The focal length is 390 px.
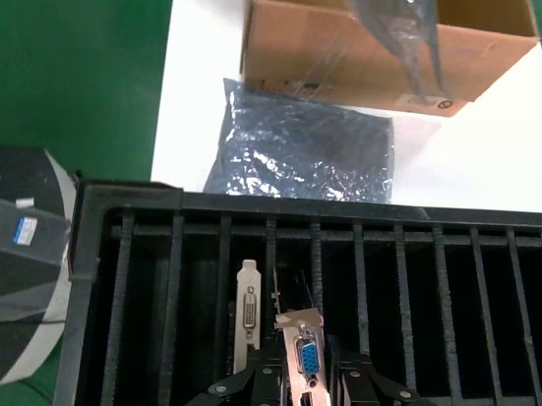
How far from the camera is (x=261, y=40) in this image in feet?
1.34

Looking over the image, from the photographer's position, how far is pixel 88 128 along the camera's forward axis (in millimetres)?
1183

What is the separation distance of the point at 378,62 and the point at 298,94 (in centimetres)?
11.3

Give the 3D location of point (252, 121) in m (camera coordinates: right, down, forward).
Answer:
(-0.023, -0.101, 0.477)

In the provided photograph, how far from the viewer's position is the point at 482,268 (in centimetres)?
34.9

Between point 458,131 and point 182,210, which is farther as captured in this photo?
point 458,131

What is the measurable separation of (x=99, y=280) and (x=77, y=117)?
1.06 meters

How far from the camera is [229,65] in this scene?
0.53m

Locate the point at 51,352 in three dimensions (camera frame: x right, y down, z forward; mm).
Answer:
(-557, 380, 991)

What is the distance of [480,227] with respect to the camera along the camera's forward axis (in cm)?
35.0

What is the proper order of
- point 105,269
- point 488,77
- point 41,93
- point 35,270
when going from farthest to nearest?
1. point 41,93
2. point 35,270
3. point 488,77
4. point 105,269

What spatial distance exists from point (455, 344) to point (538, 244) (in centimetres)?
13.0

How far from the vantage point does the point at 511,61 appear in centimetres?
42.2

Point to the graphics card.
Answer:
(304,368)

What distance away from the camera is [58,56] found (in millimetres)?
1246

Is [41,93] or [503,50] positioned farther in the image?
[41,93]

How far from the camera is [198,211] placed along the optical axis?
0.31 m

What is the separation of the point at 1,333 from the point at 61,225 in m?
0.24
